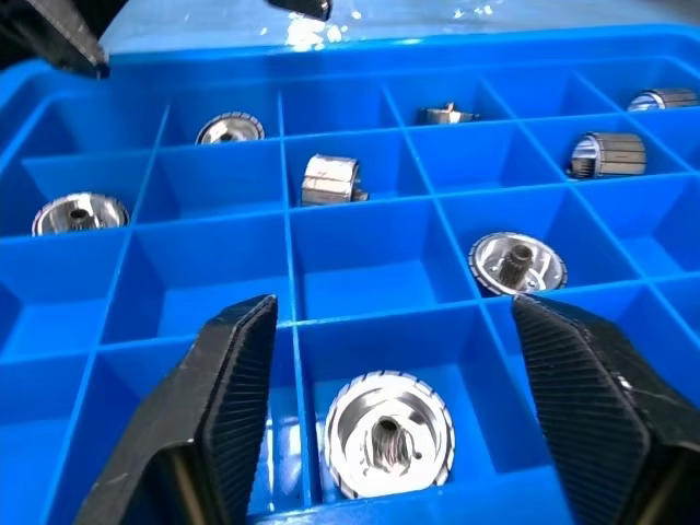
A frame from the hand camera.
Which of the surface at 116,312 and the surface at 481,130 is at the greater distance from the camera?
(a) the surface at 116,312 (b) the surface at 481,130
(b) the surface at 481,130
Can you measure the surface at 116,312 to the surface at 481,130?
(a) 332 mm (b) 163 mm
(b) 163 mm
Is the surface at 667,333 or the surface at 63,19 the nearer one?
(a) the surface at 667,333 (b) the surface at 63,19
(b) the surface at 63,19
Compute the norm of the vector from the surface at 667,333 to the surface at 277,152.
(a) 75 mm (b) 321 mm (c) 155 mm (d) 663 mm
(c) 155 mm
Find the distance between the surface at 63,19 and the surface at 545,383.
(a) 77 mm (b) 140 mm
(b) 140 mm
